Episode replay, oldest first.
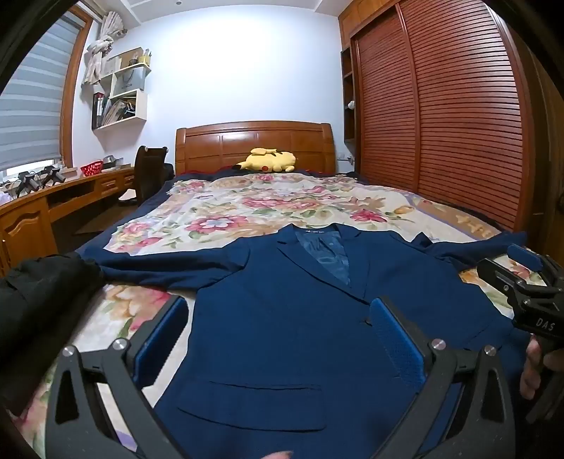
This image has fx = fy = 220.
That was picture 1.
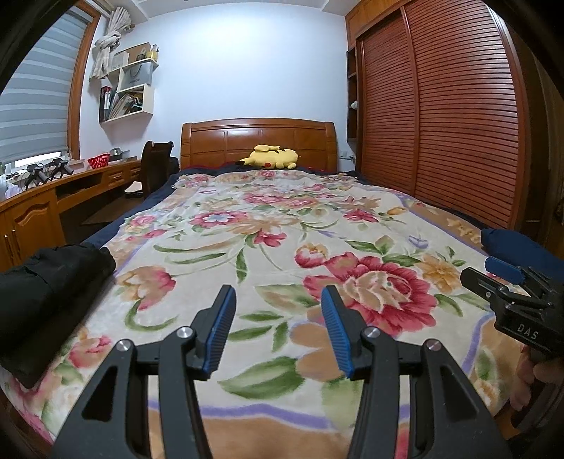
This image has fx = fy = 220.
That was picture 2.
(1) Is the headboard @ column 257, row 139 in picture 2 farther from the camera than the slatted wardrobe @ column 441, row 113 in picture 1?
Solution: yes
